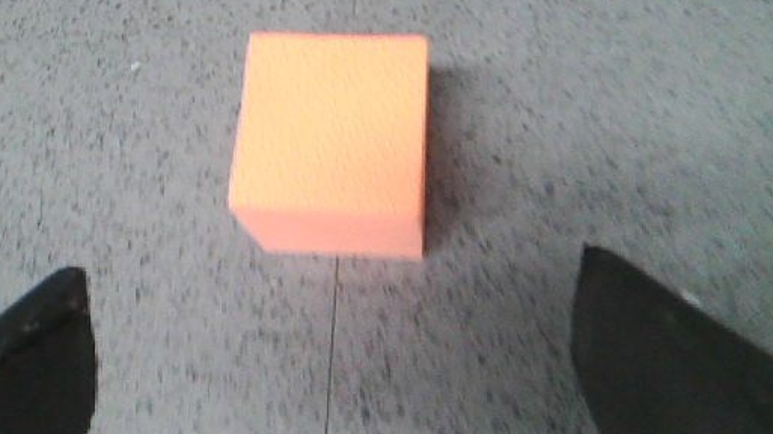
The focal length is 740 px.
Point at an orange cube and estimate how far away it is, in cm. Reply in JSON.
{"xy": [329, 152], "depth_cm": 23.2}
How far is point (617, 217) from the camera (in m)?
0.272
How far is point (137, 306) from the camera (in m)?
0.283
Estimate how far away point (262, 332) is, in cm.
27.3
